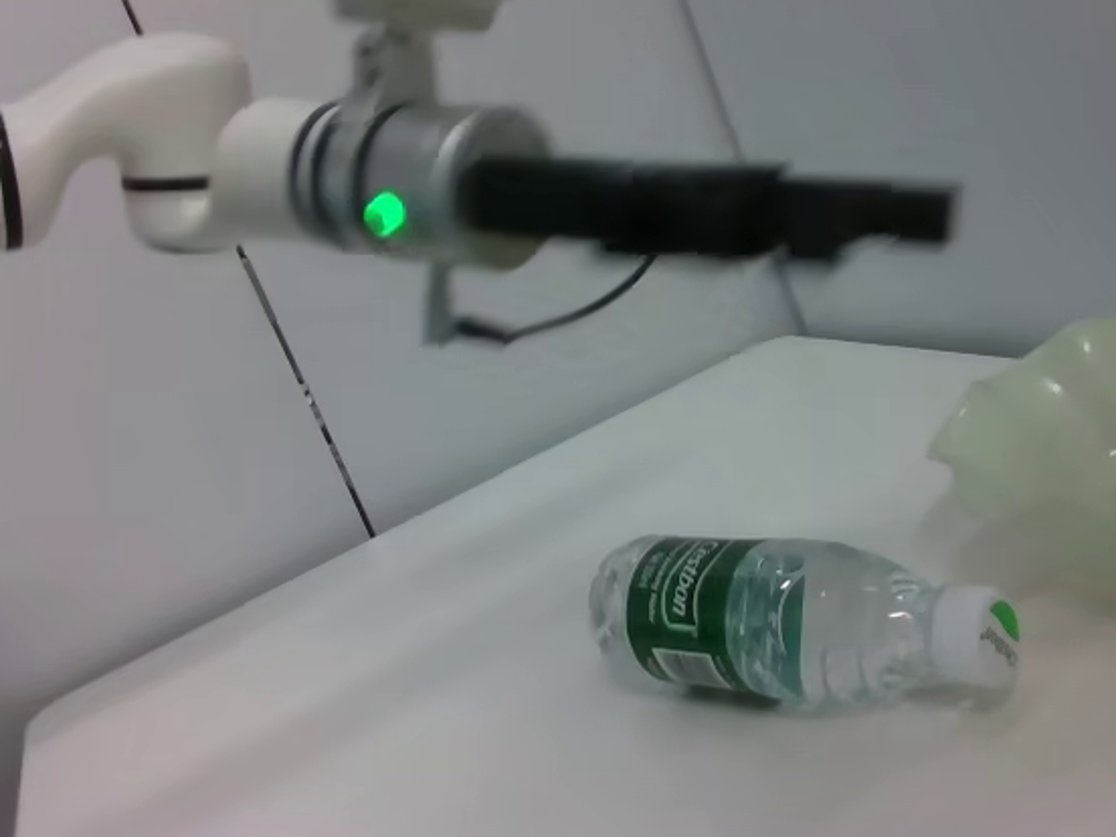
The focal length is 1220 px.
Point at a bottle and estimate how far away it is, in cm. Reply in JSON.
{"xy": [791, 623], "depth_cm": 44.3}
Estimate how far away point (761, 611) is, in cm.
45.1
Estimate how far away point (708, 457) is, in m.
0.77
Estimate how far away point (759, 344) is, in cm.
98.8
